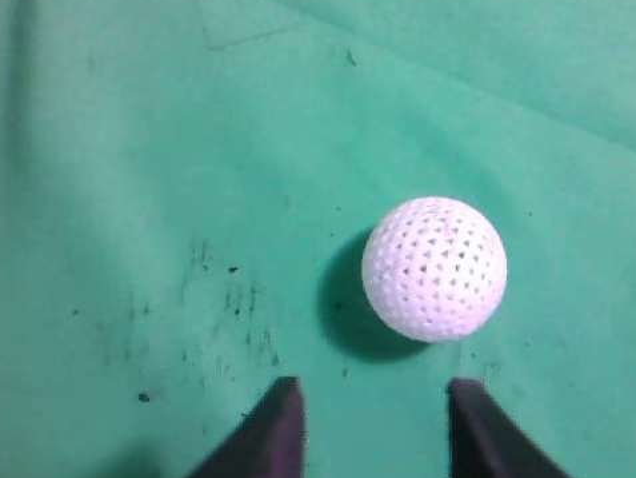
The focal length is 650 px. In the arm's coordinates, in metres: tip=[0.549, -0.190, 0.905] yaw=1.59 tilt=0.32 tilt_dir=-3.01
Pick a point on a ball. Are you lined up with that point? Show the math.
Ball: pixel (434, 270)
Going straight down, the gripper lands at: (373, 305)
Error right in the picture ≈ 0.016 m
Error up in the picture ≈ 0.011 m
Picture right, in the arm's axes = (cos(yaw), sin(yaw)) = (cos(1.59), sin(1.59)) = (-0.019, 1.000)
Picture up, in the arm's axes = (-sin(yaw), cos(yaw)) = (-1.000, -0.019)
Move = error right × picture right + error up × picture up = 0.016 × (-0.019, 1.000) + 0.011 × (-1.000, -0.019) = (-0.011, 0.016) m
Target = tip + move = (0.549, -0.190) + (-0.011, 0.016) = (0.538, -0.174) m
Distance to move = √((-0.011)² + 0.016²) = 0.019 m
Lined up (within 0.02 m)? 0.019 < 0.02, so yes
